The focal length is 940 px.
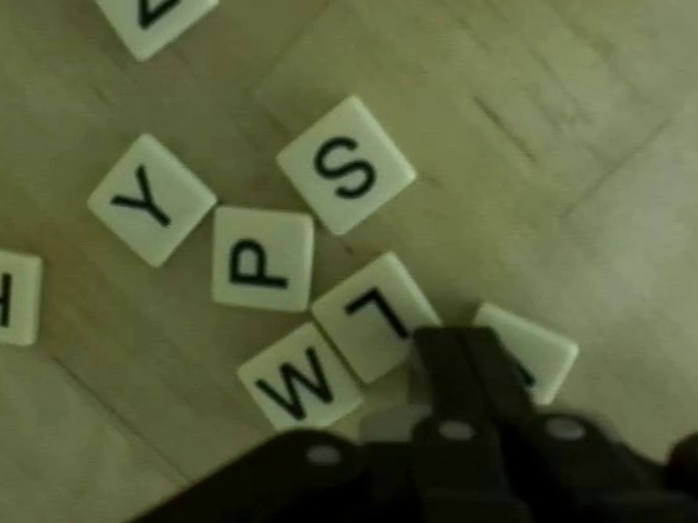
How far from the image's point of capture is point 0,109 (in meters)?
0.180

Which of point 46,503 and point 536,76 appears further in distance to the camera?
point 46,503

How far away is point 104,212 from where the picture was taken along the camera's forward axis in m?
0.177

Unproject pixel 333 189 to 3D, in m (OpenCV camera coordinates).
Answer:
(-0.003, -0.013, 0.170)

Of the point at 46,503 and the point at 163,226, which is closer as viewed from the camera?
the point at 163,226

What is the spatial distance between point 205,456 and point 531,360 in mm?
68

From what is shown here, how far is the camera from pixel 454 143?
170 millimetres

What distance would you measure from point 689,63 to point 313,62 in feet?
0.207

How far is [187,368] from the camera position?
18.6cm

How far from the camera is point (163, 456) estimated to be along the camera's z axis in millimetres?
191

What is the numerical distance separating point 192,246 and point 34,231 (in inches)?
1.30

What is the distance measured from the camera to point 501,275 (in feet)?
0.570

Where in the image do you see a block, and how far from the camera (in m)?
(535, 345), 0.173 m

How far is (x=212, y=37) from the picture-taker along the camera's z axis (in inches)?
6.76

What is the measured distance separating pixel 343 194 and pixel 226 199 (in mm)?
23

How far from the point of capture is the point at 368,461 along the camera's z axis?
127mm

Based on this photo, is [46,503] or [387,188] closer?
[387,188]

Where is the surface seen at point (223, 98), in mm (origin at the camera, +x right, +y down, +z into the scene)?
(-23, -30, 174)
